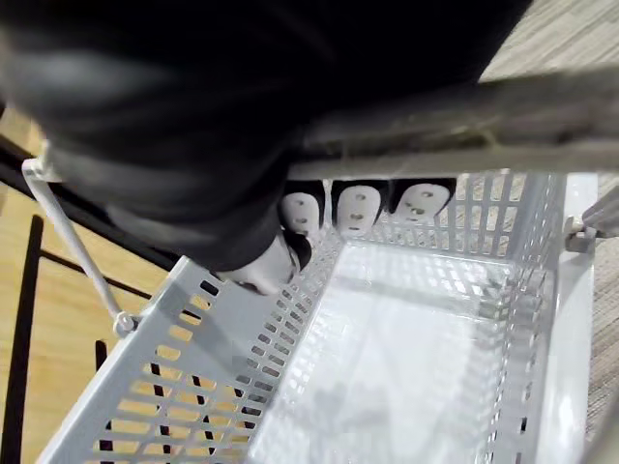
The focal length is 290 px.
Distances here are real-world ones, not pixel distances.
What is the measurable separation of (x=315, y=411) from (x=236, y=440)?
85 mm

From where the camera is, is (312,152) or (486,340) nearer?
(312,152)

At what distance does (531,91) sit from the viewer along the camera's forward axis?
0.045 m

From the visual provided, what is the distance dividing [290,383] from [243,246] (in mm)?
293

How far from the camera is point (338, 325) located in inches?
13.47

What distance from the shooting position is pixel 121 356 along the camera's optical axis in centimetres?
18.9

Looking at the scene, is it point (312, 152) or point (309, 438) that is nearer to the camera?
point (312, 152)

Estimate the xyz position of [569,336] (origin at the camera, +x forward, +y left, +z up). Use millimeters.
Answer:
(105, -97, -34)

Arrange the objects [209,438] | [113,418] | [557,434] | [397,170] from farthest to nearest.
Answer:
[209,438] > [113,418] > [557,434] > [397,170]

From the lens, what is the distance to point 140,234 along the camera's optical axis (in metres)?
0.070

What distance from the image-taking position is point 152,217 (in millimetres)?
63

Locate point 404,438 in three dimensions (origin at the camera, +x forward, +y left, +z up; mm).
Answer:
(264, -92, -177)

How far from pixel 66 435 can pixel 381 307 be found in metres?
0.286

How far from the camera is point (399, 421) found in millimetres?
271

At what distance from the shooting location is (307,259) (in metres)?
0.115

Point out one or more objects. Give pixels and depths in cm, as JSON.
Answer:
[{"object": "white plastic basket", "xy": [192, 330], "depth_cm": 22.8}]

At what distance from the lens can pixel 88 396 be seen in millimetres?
179

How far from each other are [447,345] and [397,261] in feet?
0.339
